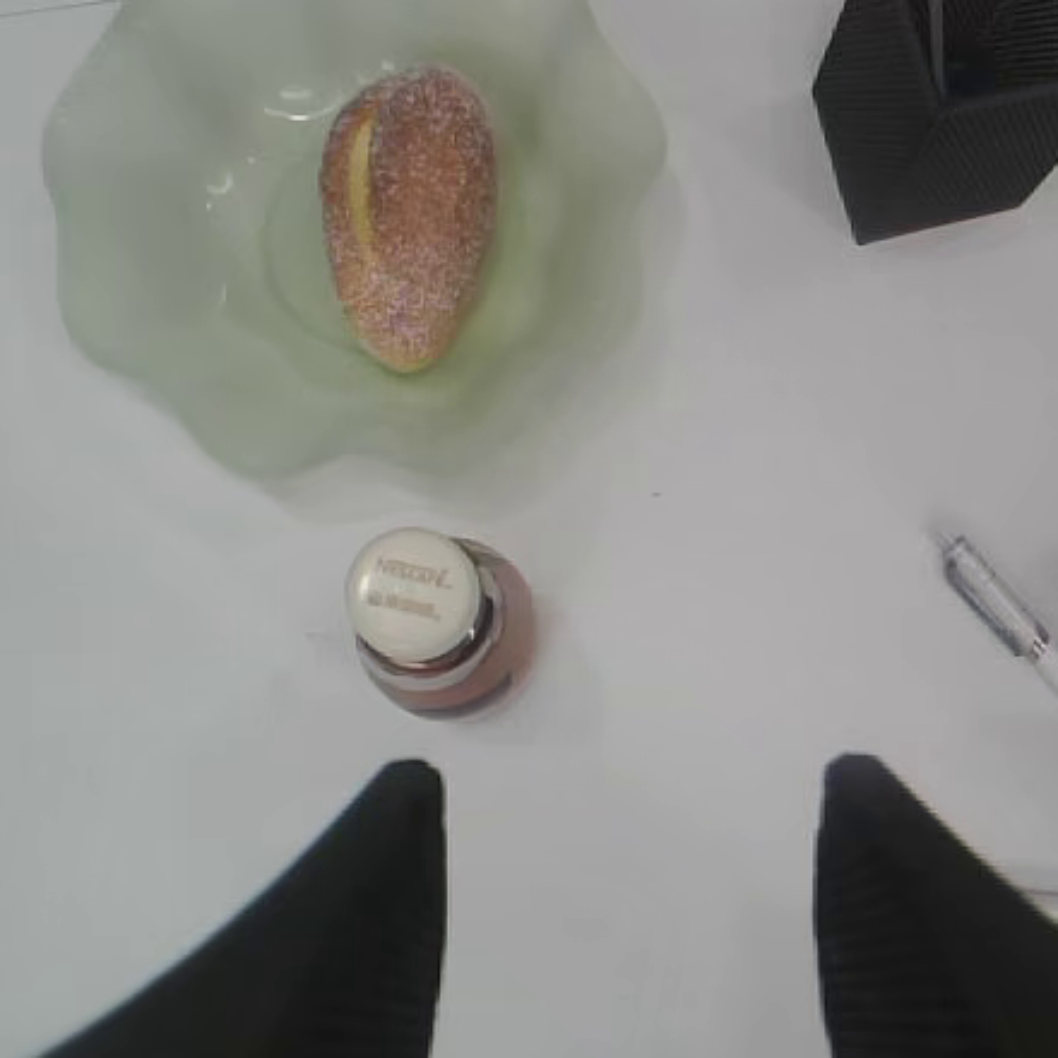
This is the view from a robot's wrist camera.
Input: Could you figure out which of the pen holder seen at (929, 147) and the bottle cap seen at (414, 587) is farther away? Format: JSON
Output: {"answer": "pen holder"}
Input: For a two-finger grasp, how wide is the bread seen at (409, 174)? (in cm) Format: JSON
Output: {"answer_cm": 5.9}
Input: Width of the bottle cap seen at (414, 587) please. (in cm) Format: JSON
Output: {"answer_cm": 3.2}
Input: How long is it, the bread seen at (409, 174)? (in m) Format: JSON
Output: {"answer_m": 0.108}
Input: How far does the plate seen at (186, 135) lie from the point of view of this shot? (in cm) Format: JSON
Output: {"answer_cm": 45.7}
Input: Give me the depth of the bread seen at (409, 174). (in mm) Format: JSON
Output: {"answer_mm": 411}
